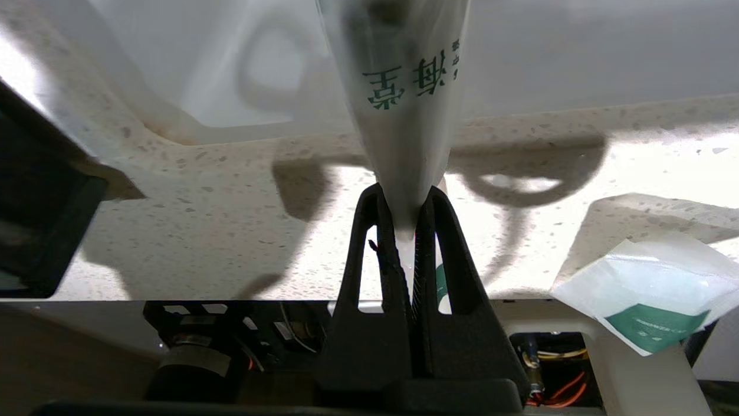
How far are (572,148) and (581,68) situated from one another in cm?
4.1

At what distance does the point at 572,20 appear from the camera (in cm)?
13.5

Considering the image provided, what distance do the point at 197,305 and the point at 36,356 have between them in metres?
1.14

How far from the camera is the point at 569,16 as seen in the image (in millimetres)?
135

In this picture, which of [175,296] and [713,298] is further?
[175,296]

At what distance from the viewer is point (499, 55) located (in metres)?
0.15

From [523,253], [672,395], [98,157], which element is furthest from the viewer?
[672,395]

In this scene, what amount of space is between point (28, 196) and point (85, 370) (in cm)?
147.8

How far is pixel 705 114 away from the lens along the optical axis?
11.6 centimetres

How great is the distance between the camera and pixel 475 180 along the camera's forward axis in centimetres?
14.0

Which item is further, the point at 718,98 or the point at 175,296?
the point at 175,296

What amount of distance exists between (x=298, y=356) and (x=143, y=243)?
0.28 metres

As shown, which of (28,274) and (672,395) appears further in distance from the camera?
(672,395)

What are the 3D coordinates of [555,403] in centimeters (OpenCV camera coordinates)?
(18.0, 18.9, 36.6)

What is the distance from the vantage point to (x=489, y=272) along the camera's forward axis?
0.20 metres

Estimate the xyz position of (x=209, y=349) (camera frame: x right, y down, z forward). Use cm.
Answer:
(-16.1, 14.3, 38.3)

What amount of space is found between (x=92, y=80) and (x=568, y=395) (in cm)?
43.4

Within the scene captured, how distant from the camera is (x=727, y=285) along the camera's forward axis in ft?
0.42

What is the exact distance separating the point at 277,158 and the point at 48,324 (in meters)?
1.44

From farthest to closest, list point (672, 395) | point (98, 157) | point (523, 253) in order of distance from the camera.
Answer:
point (672, 395)
point (523, 253)
point (98, 157)

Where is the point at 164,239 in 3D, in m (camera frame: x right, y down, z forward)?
(-0.105, 0.016, 0.197)

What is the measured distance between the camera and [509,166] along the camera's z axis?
13.2 centimetres

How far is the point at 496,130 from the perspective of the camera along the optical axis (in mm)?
129
